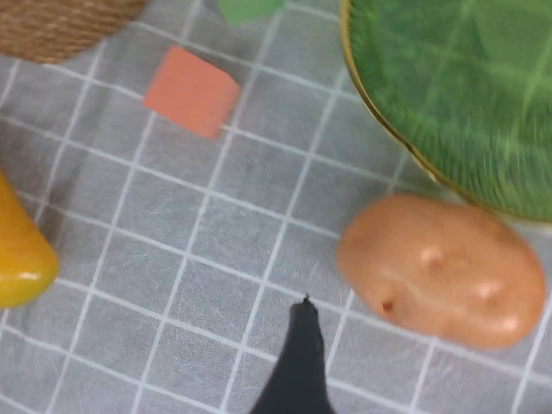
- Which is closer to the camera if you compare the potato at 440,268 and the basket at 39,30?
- The closer one is the potato.
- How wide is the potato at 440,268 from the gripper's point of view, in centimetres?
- roughly 6.0 cm
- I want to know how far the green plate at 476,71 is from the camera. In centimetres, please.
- Approximately 28.7 cm.
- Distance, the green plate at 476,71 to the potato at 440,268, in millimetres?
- Around 126 mm, point to point.
